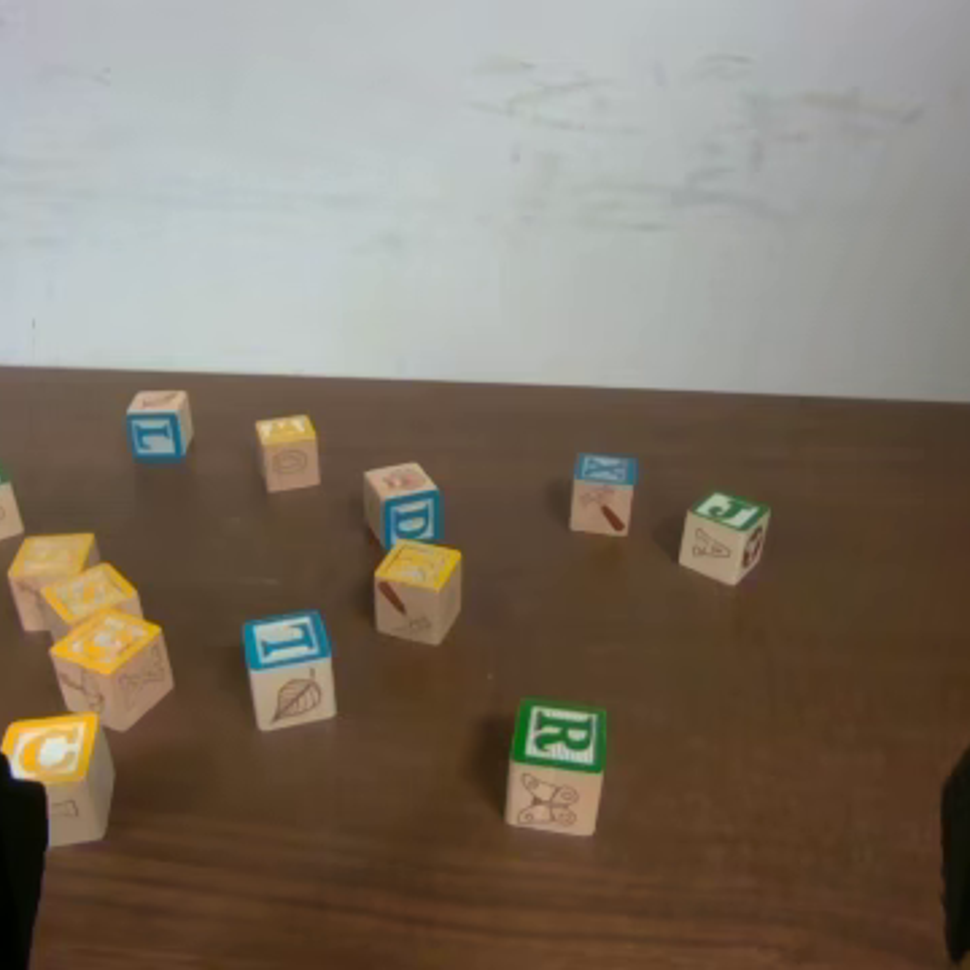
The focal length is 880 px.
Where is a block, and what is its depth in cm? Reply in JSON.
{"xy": [559, 728], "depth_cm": 29.5}
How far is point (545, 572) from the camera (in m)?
0.431
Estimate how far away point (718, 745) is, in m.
0.331
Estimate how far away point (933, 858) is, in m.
0.287
